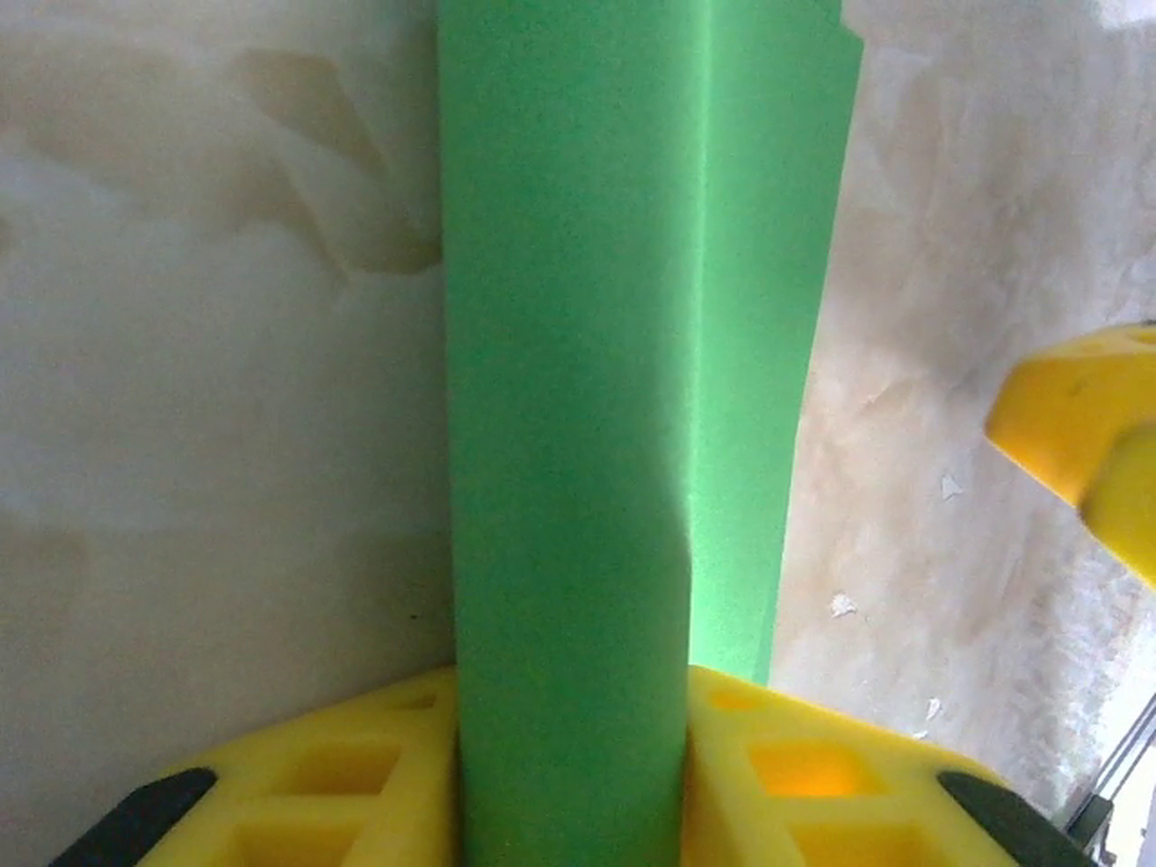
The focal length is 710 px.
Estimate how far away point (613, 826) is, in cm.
6.4
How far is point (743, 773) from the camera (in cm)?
6.4
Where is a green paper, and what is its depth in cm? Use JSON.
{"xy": [571, 100], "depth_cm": 5.3}
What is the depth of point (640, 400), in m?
0.059
